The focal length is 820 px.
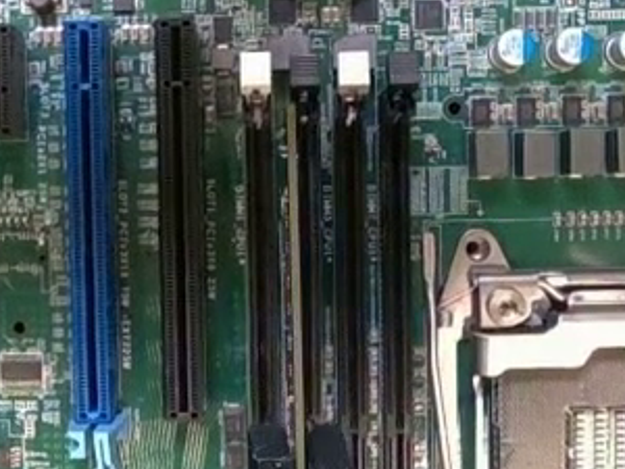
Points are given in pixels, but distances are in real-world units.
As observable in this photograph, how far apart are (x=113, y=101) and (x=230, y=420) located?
7.9 centimetres

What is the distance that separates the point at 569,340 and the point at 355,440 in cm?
5.3

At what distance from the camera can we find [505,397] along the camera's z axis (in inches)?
7.58

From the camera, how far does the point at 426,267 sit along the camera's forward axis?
0.190 metres

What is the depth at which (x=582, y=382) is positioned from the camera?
194 millimetres

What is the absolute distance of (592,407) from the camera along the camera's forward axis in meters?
0.194

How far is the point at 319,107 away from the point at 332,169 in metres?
0.014

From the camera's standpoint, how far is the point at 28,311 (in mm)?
189

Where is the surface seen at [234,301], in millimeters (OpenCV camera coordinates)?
(-18, 16, 191)

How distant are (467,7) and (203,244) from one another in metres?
0.081

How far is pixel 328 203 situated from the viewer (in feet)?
0.620

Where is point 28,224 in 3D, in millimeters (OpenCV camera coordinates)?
(-67, -2, 188)

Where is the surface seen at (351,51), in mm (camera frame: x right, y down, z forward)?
(8, -41, 185)

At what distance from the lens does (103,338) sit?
18.2 cm

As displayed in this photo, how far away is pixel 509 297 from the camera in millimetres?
188

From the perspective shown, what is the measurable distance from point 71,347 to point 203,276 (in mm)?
35

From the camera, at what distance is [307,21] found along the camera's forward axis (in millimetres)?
189
